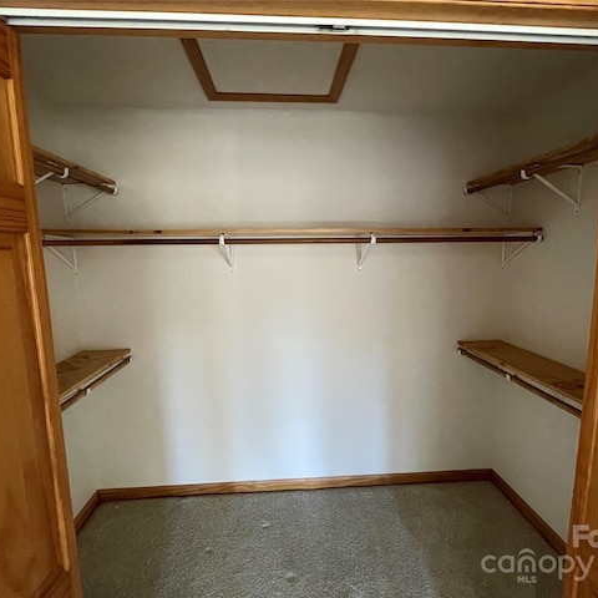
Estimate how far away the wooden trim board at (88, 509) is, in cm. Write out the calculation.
Edge pixels: (100, 493), (74, 527)
True size: about 25.4 cm
Size in the image = sqrt((100 - 74)^2 + (527 - 493)^2) = 43 px
Focal length: about 390 px
Depth = focal length * true size / size in the image = 390 * 25.4 / 43 = 230.4 cm
